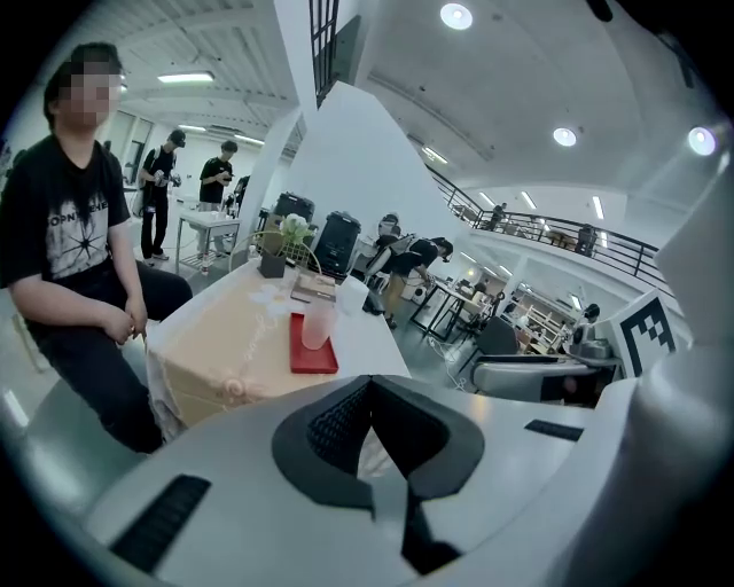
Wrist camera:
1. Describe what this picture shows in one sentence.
A fisheye view from behind a black gripper shows a cloth-covered table with a cup on a red tray, a seated person in a black T-shirt, and other people working in a large white hall.
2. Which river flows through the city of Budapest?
The Danube flows through Budapest.
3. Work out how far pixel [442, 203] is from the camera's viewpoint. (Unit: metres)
3.67 meters
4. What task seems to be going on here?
A gripper seems to be set up to handle items on the table, such as the cup on the tray.
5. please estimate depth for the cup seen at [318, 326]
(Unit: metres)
0.38 meters
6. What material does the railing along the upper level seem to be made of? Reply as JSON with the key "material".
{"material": "metal"}
